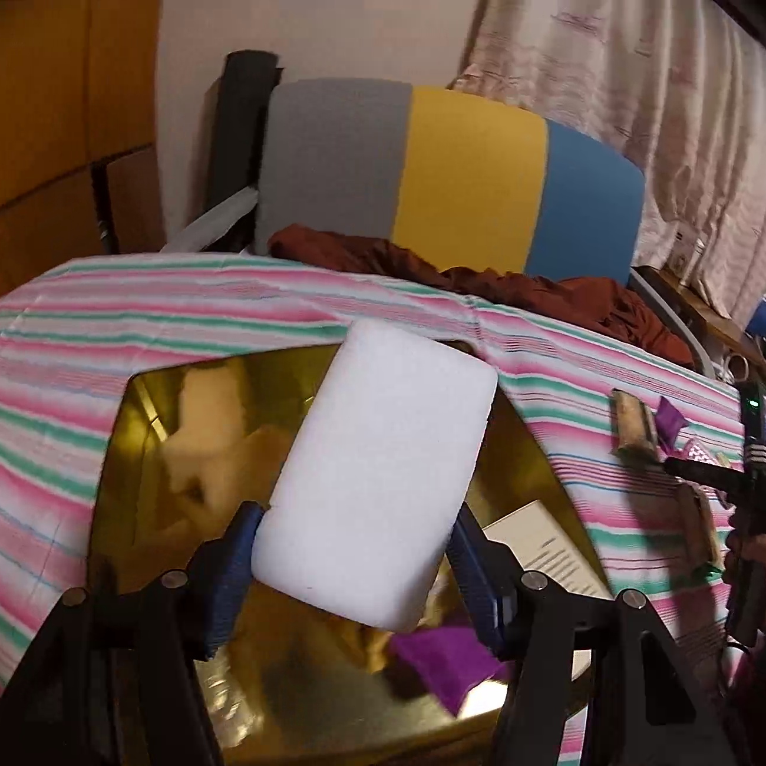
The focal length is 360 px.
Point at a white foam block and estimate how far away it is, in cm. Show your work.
Position in the image: (378, 471)
Opposite edges: (293, 443), (460, 505)
Span in the image = √((460 − 293)² + (505 − 443)²) = 178 px
Real span ≈ 5.5 cm
Distance = focal length × real span / span in the image = 360 × 5.5 / 178 = 11.1 cm
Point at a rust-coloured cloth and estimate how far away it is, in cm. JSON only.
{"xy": [472, 276], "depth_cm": 47.6}
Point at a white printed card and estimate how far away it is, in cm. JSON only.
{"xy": [549, 548], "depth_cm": 16.7}
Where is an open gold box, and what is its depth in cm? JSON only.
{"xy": [148, 447], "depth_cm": 25.4}
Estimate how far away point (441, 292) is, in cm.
45.4
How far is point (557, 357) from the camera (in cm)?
38.5
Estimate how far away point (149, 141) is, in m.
0.86
